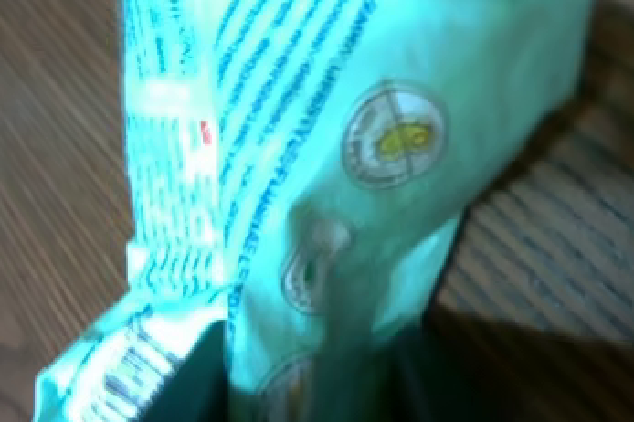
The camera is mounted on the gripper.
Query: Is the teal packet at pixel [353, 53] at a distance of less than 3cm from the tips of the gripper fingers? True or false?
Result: False.
